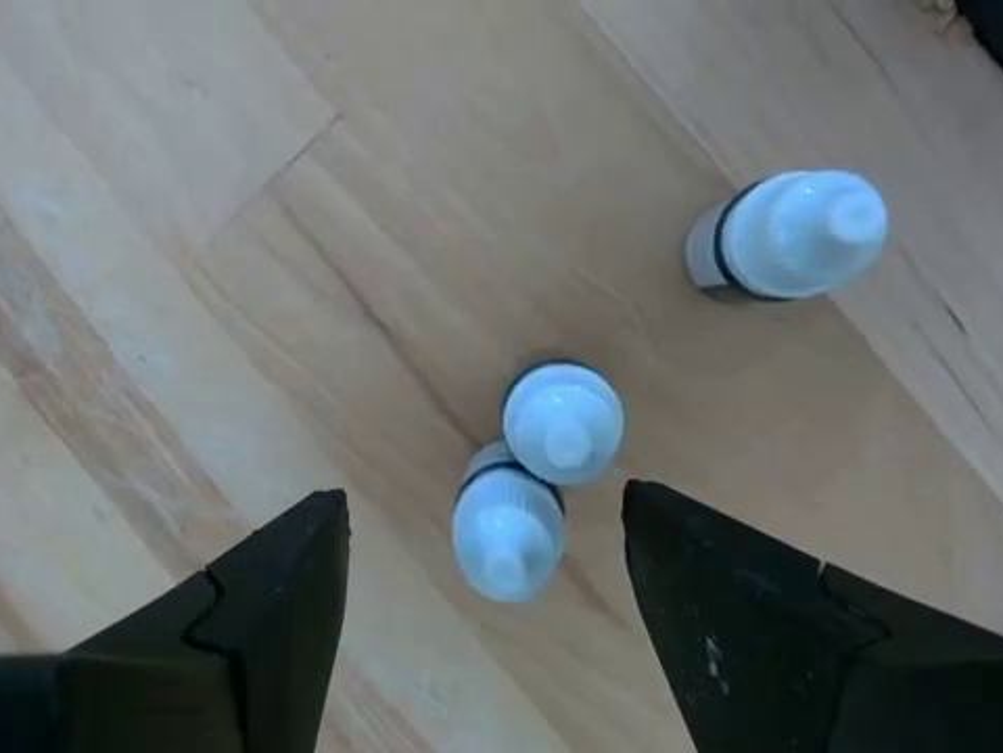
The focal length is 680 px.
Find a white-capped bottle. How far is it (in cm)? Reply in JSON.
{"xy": [782, 241], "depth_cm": 8.6}
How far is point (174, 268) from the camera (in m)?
0.143
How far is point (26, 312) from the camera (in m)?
0.149
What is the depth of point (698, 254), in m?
0.116
